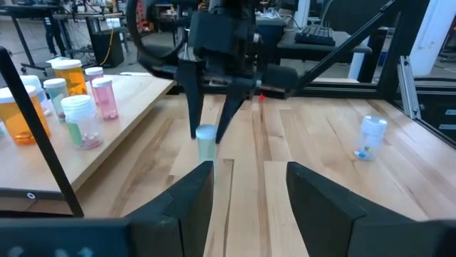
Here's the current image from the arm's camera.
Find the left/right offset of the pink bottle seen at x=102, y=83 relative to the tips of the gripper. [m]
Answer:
0.200 metres left
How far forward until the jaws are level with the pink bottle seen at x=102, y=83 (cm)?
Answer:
about 24.4 centimetres
